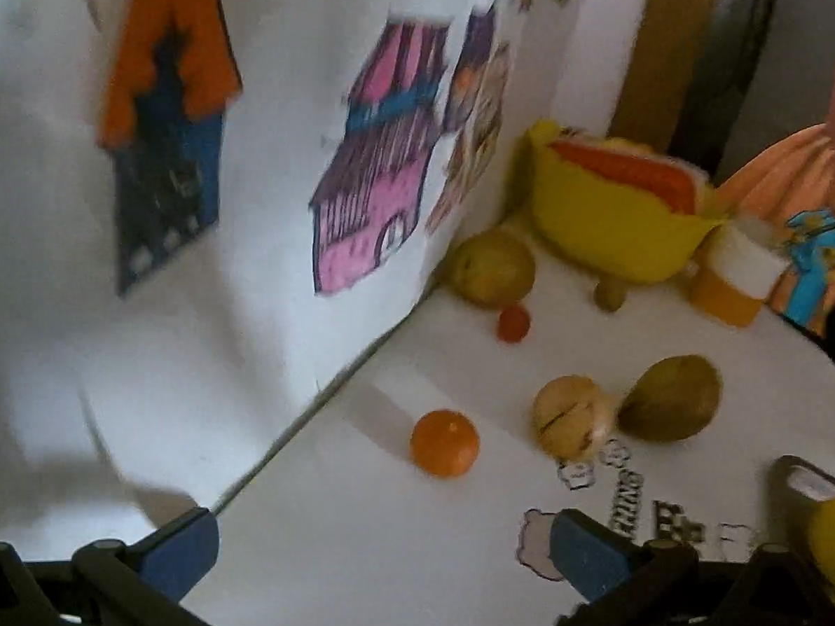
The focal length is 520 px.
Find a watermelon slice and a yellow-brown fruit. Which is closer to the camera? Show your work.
Watermelon slice: at (624, 171), depth ≈ 40.2 cm
Yellow-brown fruit: at (493, 269), depth ≈ 34.2 cm
Compare the depths: 34.2 < 40.2
Answer: yellow-brown fruit
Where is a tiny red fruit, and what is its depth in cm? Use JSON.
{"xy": [514, 323], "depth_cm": 33.4}
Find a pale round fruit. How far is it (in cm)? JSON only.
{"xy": [573, 418], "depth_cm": 25.4}
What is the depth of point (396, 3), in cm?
13.4
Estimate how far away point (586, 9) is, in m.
0.434
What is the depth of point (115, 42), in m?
0.076
